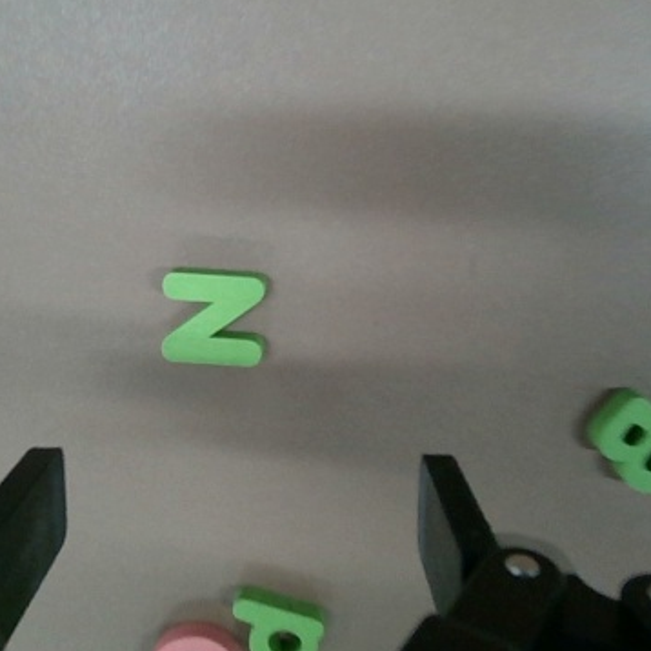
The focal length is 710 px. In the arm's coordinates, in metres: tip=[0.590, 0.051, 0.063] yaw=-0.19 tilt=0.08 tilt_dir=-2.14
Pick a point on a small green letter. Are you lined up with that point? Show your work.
Small green letter: at (200, 340)
Spot straight below the gripper: (260, 386)
Error right in the image: about -0.018 m
Error up in the image: about 0.018 m
Image right, in the arm's axes = (cos(yaw), sin(yaw)) = (cos(-0.19), sin(-0.19)) = (0.982, -0.189)
Image up, in the arm's axes = (-sin(yaw), cos(yaw)) = (0.189, 0.982)
Move = error right * image right + error up * image up = -0.018 * (0.982, -0.189) + 0.018 * (0.189, 0.982) = (-0.014, 0.021) m
New position = tip + move = (0.590, 0.051) + (-0.014, 0.021) = (0.576, 0.072) m
Length of the move = sqrt((-0.014)^2 + 0.021^2) = 0.025 m
Lined up (within 0.02 m)? 0.025 >= 0.02, so no
